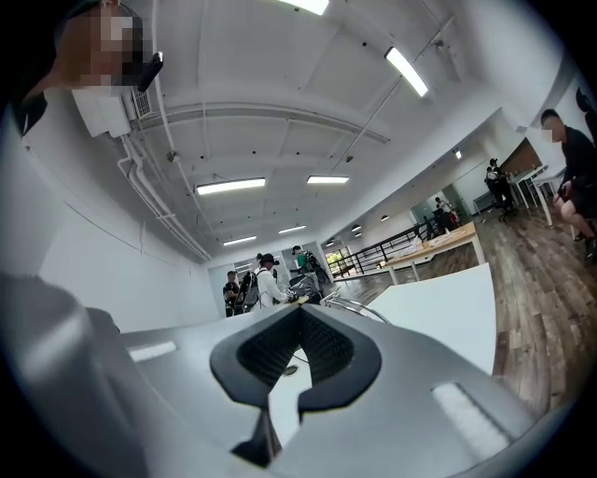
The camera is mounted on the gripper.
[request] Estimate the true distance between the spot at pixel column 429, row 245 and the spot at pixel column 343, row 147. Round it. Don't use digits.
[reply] Three hundred eight centimetres.
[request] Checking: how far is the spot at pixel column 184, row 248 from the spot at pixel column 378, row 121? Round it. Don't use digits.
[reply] Six hundred forty-eight centimetres.
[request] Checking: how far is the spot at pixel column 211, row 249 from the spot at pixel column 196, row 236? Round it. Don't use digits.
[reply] Ninety-four centimetres.
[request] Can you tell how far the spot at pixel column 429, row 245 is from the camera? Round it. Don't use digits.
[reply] One hundred thirty-eight centimetres.
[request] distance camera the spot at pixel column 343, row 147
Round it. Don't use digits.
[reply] Three hundred twenty-five centimetres.
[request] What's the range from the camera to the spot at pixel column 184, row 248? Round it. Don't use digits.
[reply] Three hundred seventy-eight centimetres.
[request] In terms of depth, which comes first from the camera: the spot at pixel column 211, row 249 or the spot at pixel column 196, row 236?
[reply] The spot at pixel column 196, row 236.
